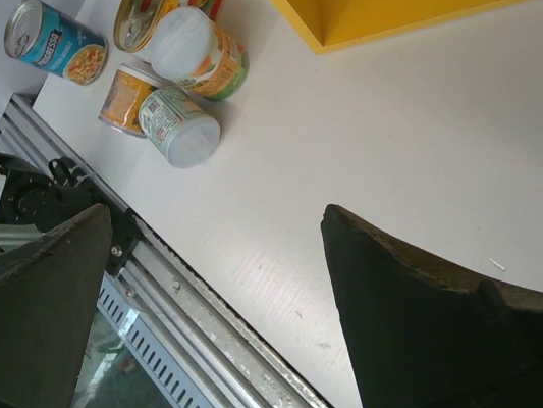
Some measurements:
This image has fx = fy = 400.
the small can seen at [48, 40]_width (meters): 0.078
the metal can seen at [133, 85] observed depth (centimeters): 46.1
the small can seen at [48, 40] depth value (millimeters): 514
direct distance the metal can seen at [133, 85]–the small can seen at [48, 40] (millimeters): 151
